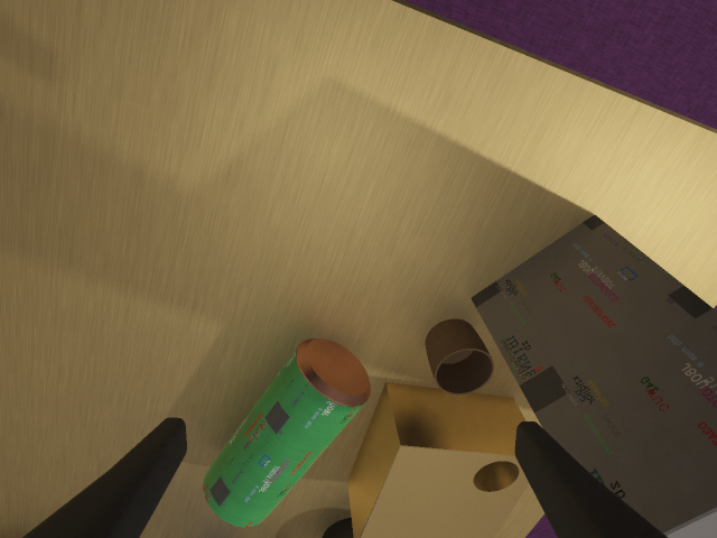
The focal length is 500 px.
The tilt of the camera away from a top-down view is 31 degrees.
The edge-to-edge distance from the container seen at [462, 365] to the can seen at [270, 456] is 40 millimetres.
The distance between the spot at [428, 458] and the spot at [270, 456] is 98 millimetres.
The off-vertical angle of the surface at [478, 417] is 0 degrees.
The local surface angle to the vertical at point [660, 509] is 0 degrees.
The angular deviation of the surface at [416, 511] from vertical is 90 degrees.
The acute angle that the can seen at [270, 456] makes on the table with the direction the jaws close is 57 degrees.
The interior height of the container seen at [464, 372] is 27 millimetres.
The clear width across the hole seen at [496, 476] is 31 millimetres.
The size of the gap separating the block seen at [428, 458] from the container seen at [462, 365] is 25 millimetres.
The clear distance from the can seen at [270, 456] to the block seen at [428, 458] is 26 millimetres.
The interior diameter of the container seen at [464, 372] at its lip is 35 millimetres.
